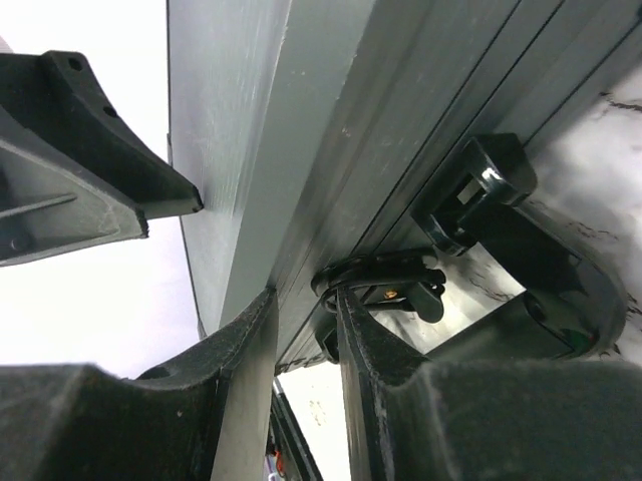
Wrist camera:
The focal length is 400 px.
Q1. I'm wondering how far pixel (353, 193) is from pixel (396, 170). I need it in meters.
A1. 0.013

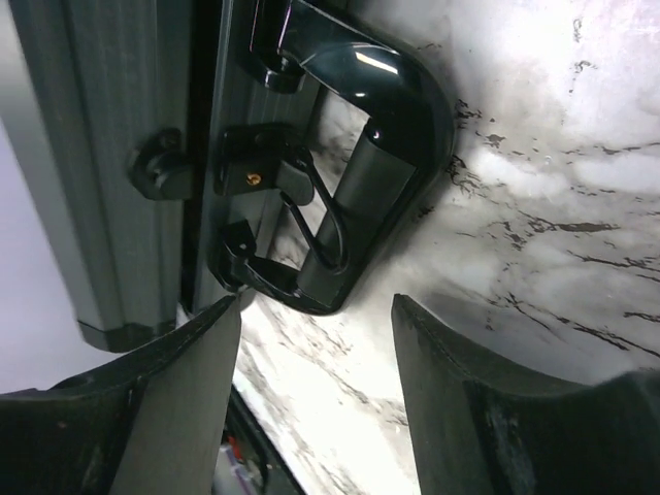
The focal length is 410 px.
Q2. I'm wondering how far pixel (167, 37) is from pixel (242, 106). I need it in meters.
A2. 0.036

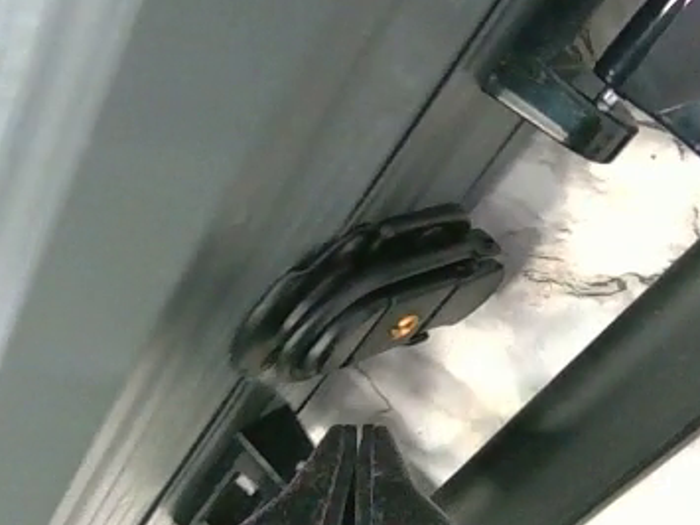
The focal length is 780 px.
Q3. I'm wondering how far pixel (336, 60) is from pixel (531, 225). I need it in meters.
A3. 0.088

